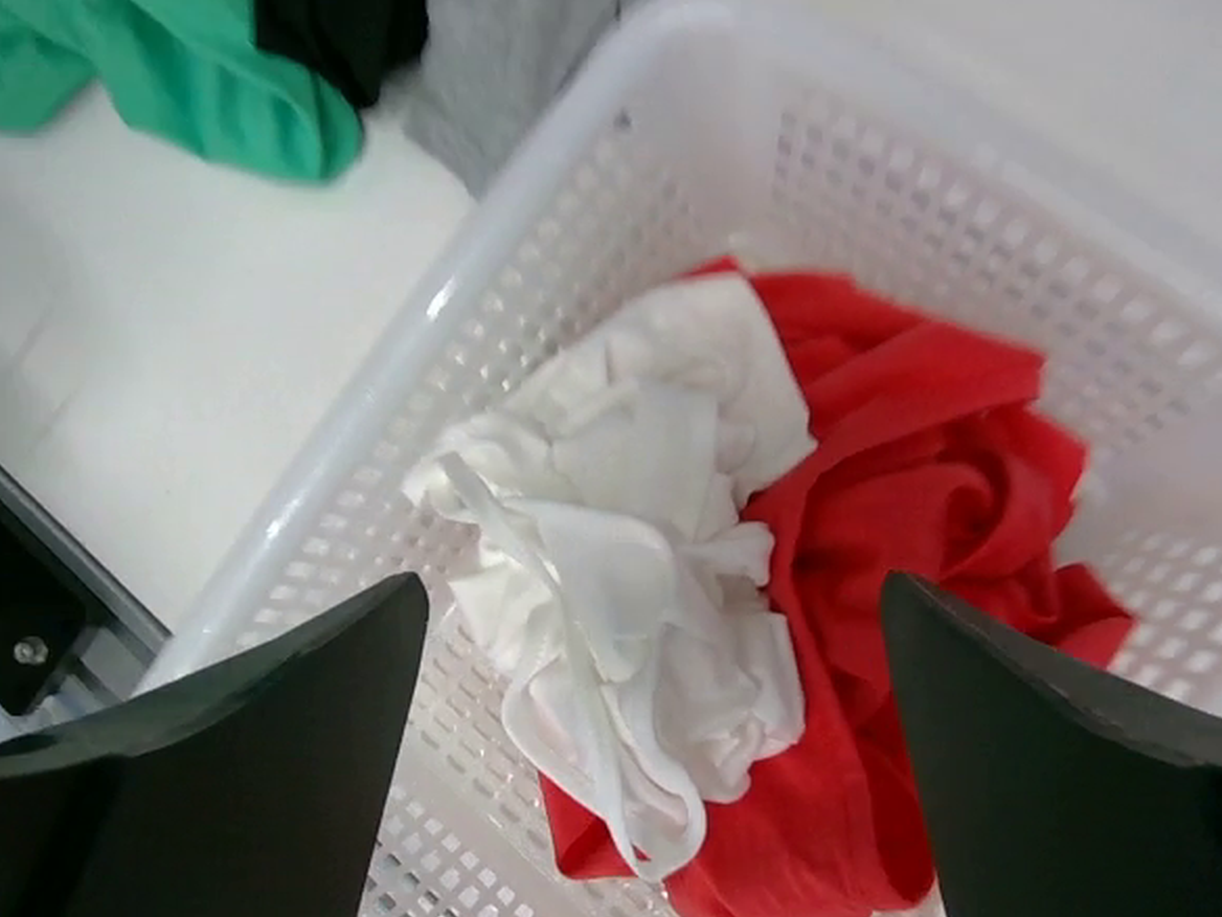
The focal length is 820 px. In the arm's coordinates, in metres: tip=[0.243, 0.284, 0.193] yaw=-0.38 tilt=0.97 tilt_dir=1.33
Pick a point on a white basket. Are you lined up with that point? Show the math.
White basket: at (727, 124)
Where the gripper would land if lowered straight down: (706, 584)
Gap right in the image ~ 0.000 m
Gap up in the image ~ 0.159 m
Image right, in the arm's axes = (cos(yaw), sin(yaw)) = (cos(-0.38), sin(-0.38)) = (0.929, -0.371)
Image up, in the arm's axes = (-sin(yaw), cos(yaw)) = (0.371, 0.929)
Move = gap right * image right + gap up * image up = 0.000 * (0.929, -0.371) + 0.159 * (0.371, 0.929) = (0.059, 0.148) m
Goal = tip + move = (0.243, 0.284) + (0.059, 0.148) = (0.302, 0.432) m
Length of the move = sqrt(0.059**2 + 0.148**2) = 0.159 m
Lined up (within 0.02 m)? 0.159 >= 0.02, so no
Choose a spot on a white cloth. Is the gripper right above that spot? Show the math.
White cloth: at (616, 572)
Where the gripper would land if lowered straight down: (706, 584)
Gap right in the image ~ -0.023 m
Gap up in the image ~ 0.003 m
Image right, in the arm's axes = (cos(yaw), sin(yaw)) = (cos(-0.38), sin(-0.38)) = (0.929, -0.371)
Image up, in the arm's axes = (-sin(yaw), cos(yaw)) = (0.371, 0.929)
Move = gap right * image right + gap up * image up = -0.023 * (0.929, -0.371) + 0.003 * (0.371, 0.929) = (-0.020, 0.011) m
Goal = tip + move = (0.243, 0.284) + (-0.020, 0.011) = (0.223, 0.295) m
Length of the move = sqrt((-0.020)**2 + 0.011**2) = 0.023 m
Lined up (within 0.02 m)? 0.023 >= 0.02, so no
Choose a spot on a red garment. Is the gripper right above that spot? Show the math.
Red garment: at (936, 478)
Where the gripper would land if lowered straight down: (706, 584)
Gap right in the image ~ 0.064 m
Gap up in the image ~ 0.030 m
Image right, in the arm's axes = (cos(yaw), sin(yaw)) = (cos(-0.38), sin(-0.38)) = (0.929, -0.371)
Image up, in the arm's axes = (-sin(yaw), cos(yaw)) = (0.371, 0.929)
Move = gap right * image right + gap up * image up = 0.064 * (0.929, -0.371) + 0.030 * (0.371, 0.929) = (0.071, 0.004) m
Goal = tip + move = (0.243, 0.284) + (0.071, 0.004) = (0.314, 0.288) m
Length of the move = sqrt(0.071**2 + 0.004**2) = 0.071 m
Lined up (within 0.02 m)? 0.071 >= 0.02, so no
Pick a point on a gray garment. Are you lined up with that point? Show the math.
Gray garment: at (503, 45)
Where the gripper would land if lowered straight down: (706, 584)
Gap right in the image ~ -0.099 m
Gap up in the image ~ 0.224 m
Image right, in the arm's axes = (cos(yaw), sin(yaw)) = (cos(-0.38), sin(-0.38)) = (0.929, -0.371)
Image up, in the arm's axes = (-sin(yaw), cos(yaw)) = (0.371, 0.929)
Move = gap right * image right + gap up * image up = -0.099 * (0.929, -0.371) + 0.224 * (0.371, 0.929) = (-0.009, 0.245) m
Goal = tip + move = (0.243, 0.284) + (-0.009, 0.245) = (0.234, 0.529) m
Length of the move = sqrt((-0.009)**2 + 0.245**2) = 0.245 m
Lined up (within 0.02 m)? 0.245 >= 0.02, so no
